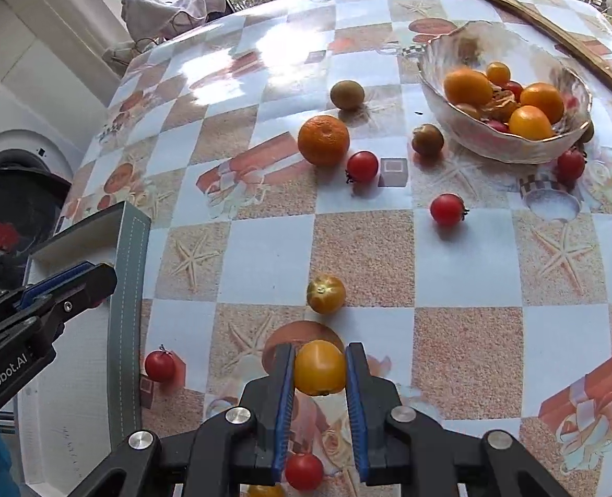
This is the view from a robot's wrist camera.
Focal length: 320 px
The extra depth of the spot at pixel 304,98 over the spot at pixel 469,57 is 6.5cm.
Relative to the camera, the spot at pixel 463,277 sits at a depth of 17.0cm.
From the lens, the spot at pixel 269,171 is about 24.7cm away.
The spot at pixel 529,367 appears at a camera distance of 13.7cm.
